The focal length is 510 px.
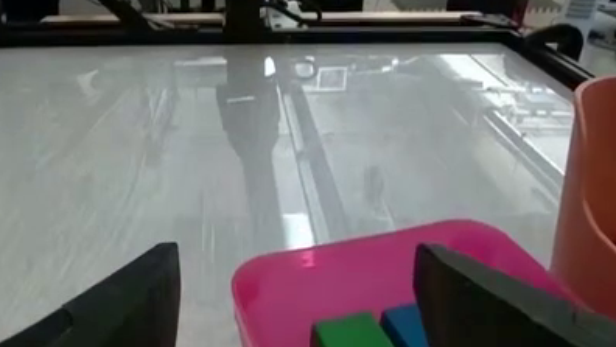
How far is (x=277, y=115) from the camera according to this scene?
499 millimetres

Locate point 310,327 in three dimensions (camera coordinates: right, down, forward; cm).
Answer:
(0.1, 6.9, 23.2)

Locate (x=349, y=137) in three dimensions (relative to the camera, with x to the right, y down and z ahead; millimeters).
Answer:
(35, -32, 467)

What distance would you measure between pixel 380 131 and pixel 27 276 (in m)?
0.314

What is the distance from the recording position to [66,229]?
1.095ft

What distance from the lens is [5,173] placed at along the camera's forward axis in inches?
15.34

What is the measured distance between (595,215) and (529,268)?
0.089 m

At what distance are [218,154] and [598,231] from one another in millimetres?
285

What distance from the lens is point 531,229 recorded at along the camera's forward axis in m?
0.361

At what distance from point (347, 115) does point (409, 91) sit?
97 mm

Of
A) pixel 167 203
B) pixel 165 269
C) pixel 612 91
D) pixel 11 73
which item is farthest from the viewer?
pixel 11 73

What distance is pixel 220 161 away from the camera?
422mm

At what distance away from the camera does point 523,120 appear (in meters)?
0.509

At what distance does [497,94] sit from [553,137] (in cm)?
10.1

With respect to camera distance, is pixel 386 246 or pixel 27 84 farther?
pixel 27 84

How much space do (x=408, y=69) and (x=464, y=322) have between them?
0.557 metres

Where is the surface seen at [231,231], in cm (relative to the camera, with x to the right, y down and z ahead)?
(-5.2, 3.8, 34.2)

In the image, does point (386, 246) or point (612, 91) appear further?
point (612, 91)

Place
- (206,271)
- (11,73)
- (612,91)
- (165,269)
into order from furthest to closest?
(11,73) > (206,271) > (612,91) > (165,269)

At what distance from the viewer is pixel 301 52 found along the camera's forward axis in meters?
0.664

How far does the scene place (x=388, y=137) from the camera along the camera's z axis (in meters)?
0.470

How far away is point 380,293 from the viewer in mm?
241

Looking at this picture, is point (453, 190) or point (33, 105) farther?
point (33, 105)
